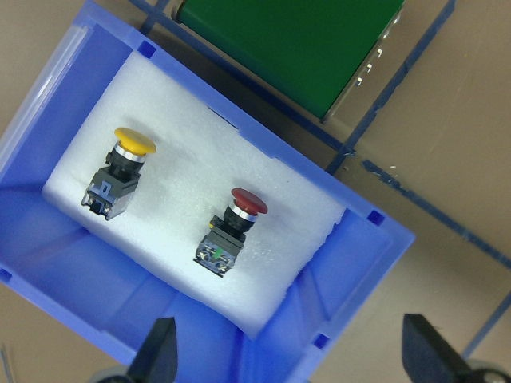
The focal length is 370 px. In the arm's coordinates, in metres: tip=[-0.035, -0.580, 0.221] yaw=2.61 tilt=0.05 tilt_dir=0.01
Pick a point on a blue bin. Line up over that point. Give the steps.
Blue bin: pixel (57, 265)
Going straight down, the gripper lands at: (278, 225)
Gap right in the image ~ -0.185 m
Gap up in the image ~ -0.022 m
Image right, in the arm's axes = (cos(yaw), sin(yaw)) = (cos(2.61), sin(2.61)) = (-0.862, 0.507)
Image up, in the arm's axes = (-sin(yaw), cos(yaw)) = (-0.507, -0.862)
Move = gap right * image right + gap up * image up = -0.185 * (-0.862, 0.507) + (-0.022) * (-0.507, -0.862) = (0.171, -0.075) m
Goal = tip + move = (-0.035, -0.580) + (0.171, -0.075) = (0.136, -0.655) m
Distance to move = sqrt(0.171**2 + (-0.075)**2) = 0.187 m
Already lined up (within 0.02 m)? 0.187 >= 0.02, so no
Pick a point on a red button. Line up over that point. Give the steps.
Red button: pixel (247, 201)
Going straight down, the gripper lands at: (278, 225)
Gap right in the image ~ -0.028 m
Gap up in the image ~ 0.026 m
Image right, in the arm's axes = (cos(yaw), sin(yaw)) = (cos(2.61), sin(2.61)) = (-0.862, 0.507)
Image up, in the arm's axes = (-sin(yaw), cos(yaw)) = (-0.507, -0.862)
Move = gap right * image right + gap up * image up = -0.028 * (-0.862, 0.507) + 0.026 * (-0.507, -0.862) = (0.011, -0.037) m
Goal = tip + move = (-0.035, -0.580) + (0.011, -0.037) = (-0.024, -0.617) m
Distance to move = sqrt(0.011**2 + (-0.037)**2) = 0.039 m
Already lined up (within 0.02 m)? 0.039 >= 0.02, so no
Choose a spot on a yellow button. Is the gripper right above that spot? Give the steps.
Yellow button: pixel (136, 143)
Going straight down, the gripper lands at: (278, 225)
Gap right in the image ~ -0.125 m
Gap up in the image ~ 0.080 m
Image right, in the arm's axes = (cos(yaw), sin(yaw)) = (cos(2.61), sin(2.61)) = (-0.862, 0.507)
Image up, in the arm's axes = (-sin(yaw), cos(yaw)) = (-0.507, -0.862)
Move = gap right * image right + gap up * image up = -0.125 * (-0.862, 0.507) + 0.080 * (-0.507, -0.862) = (0.067, -0.132) m
Goal = tip + move = (-0.035, -0.580) + (0.067, -0.132) = (0.032, -0.712) m
Distance to move = sqrt(0.067**2 + (-0.132)**2) = 0.148 m
Lined up (within 0.02 m)? 0.148 >= 0.02, so no
